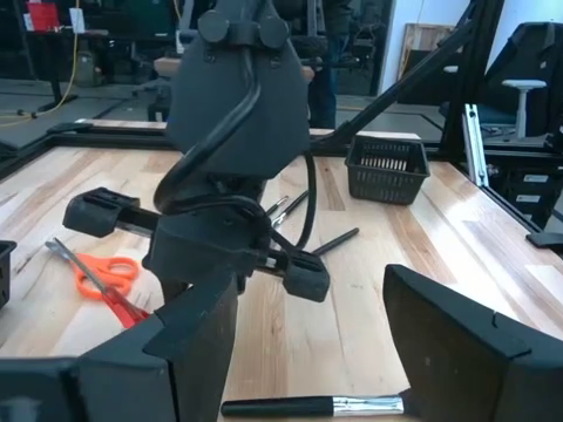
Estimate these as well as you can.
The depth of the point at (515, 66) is 2433 millimetres.
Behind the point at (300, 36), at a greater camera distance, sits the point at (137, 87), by 3869 millimetres.
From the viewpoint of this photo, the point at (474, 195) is 581 millimetres away.
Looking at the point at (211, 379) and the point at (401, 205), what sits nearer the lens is the point at (211, 379).
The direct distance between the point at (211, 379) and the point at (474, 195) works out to 596 millimetres.
